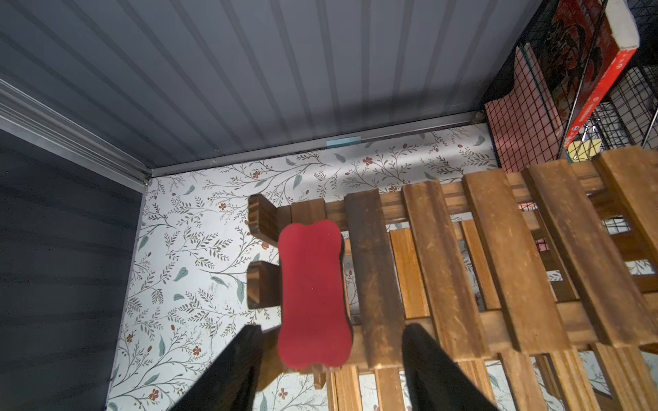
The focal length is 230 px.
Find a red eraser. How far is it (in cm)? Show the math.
Location: (316, 328)
Opposite edges: (282, 296), (343, 292)
Size in the image = √((343 − 282)² + (296 − 292)²) = 61 px
Physical size ≈ 3.3 cm
Depth = focal length × physical size / size in the image = 230 × 3.3 / 61 = 12.4 cm
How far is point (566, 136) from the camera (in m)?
0.311
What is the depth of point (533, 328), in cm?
12.2
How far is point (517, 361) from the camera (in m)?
0.212
